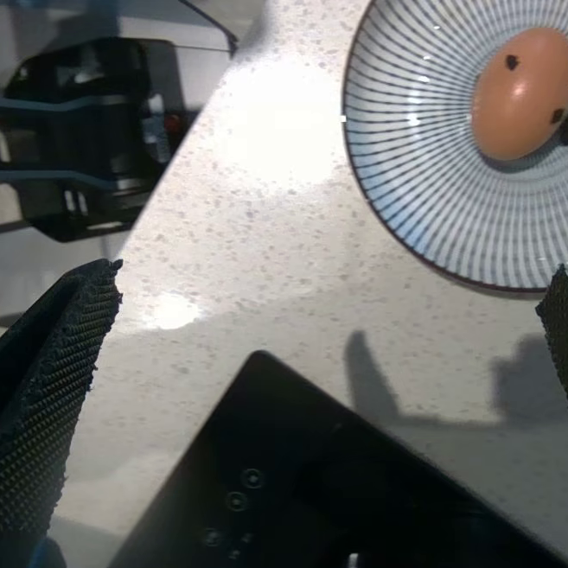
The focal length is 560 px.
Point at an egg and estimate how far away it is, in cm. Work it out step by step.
Position in the image: (526, 80)
Edges: (487, 66), (561, 122)
Size in the image = sqrt((561 - 487)**2 + (122 - 66)**2) = 93 px
True size ~ 4.0 cm
Distance = focal length * true size / size in the image = 560 * 4.0 / 93 = 24.1 cm
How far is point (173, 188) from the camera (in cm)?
32.8
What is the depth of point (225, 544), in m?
0.344
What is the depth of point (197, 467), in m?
0.342
